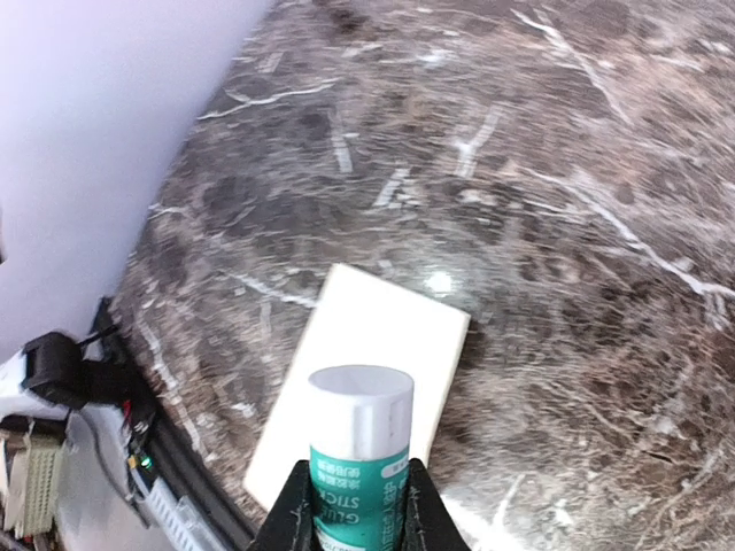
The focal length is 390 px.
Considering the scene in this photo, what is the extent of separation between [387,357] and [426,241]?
0.09m

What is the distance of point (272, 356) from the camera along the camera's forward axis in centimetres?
33.6

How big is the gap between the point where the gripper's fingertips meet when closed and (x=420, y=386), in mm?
167

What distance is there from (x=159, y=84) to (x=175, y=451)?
1.786 feet

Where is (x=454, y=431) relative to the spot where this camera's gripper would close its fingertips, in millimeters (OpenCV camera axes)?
(63, 48, 142)

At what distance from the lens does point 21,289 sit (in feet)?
1.54

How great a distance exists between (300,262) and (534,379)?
218mm

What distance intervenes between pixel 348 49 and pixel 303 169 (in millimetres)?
161

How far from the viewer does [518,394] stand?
221 millimetres

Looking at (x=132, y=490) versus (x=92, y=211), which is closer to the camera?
(x=132, y=490)

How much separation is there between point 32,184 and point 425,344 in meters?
0.59

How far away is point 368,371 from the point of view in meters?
0.09

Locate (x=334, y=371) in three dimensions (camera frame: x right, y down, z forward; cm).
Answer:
(-0.5, 2.1, 8.5)

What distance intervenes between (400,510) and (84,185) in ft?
2.10

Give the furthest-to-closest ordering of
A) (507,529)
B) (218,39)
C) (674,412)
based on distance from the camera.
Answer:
1. (218,39)
2. (507,529)
3. (674,412)

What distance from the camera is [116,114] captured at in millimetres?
502

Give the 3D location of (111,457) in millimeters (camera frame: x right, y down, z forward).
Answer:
(-357, 264, 457)

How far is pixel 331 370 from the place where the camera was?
0.09m

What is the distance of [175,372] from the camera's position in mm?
414

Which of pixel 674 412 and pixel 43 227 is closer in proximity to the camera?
pixel 674 412

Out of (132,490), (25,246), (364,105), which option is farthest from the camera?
(25,246)

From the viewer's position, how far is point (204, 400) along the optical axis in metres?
0.37

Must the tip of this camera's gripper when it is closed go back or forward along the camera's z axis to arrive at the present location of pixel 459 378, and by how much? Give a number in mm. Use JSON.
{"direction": "forward", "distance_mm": 151}

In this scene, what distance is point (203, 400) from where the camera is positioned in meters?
0.37

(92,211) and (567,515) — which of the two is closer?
(567,515)

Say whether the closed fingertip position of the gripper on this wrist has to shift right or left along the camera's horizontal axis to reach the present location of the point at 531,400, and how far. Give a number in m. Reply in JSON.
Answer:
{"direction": "right", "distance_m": 0.106}

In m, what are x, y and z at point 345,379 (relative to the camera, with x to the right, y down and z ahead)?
(-0.002, 0.022, 0.081)
